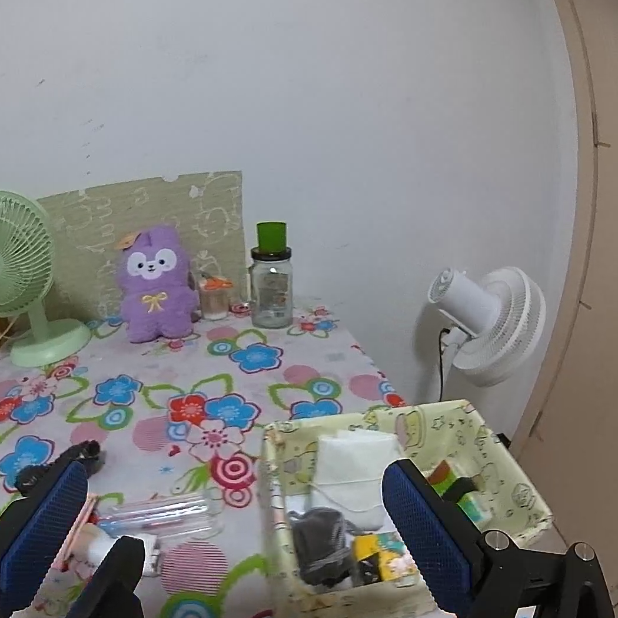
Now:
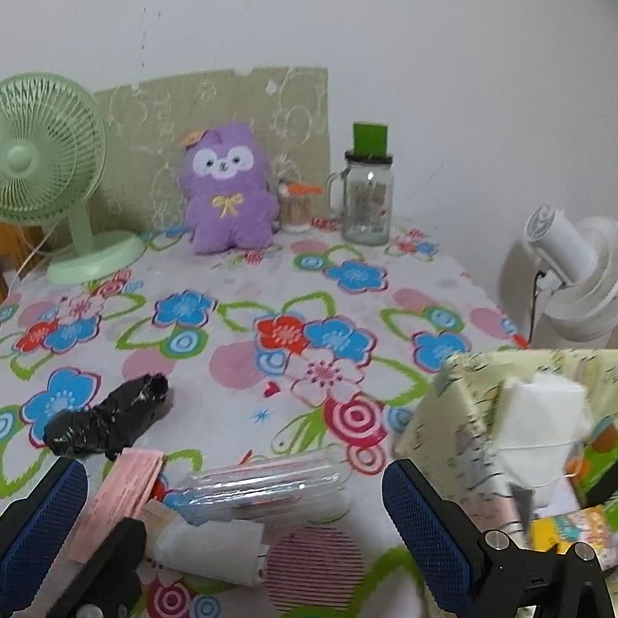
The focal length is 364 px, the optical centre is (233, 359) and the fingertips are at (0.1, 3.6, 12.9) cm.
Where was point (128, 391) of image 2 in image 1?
[73, 452]
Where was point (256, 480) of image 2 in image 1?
[155, 509]
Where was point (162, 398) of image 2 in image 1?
[95, 457]
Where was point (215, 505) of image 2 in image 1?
[127, 525]
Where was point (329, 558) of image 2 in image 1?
[204, 562]
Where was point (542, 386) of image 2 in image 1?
[347, 440]
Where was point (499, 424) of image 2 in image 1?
[316, 468]
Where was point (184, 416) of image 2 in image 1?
[112, 470]
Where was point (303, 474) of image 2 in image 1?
[187, 505]
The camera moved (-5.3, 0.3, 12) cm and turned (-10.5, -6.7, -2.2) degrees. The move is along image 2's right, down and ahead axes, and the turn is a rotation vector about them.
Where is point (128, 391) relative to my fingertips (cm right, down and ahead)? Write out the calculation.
Same point in image 1: (73, 452)
Lens distortion: too large to triangulate
Depth ~ 26.9 cm
Right of the camera ~ -8.0 cm
Down from the camera ~ 2.5 cm
Offset = (right, down, depth) - fingertips = (-8.0, 2.5, 26.9) - (0.1, 3.6, 12.9) = (-8.1, -1.1, 14.0) cm
Between the fingers? no
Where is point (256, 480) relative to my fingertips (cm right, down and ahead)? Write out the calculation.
Same point in image 1: (155, 509)
Lens distortion: too large to triangulate
Depth ~ 21.5 cm
Right of the camera ~ 1.4 cm
Down from the camera ~ 7.5 cm
Offset = (right, down, depth) - fingertips = (1.4, 7.5, 21.5) - (0.1, 3.6, 12.9) = (1.3, 3.9, 8.6) cm
Between the fingers? no
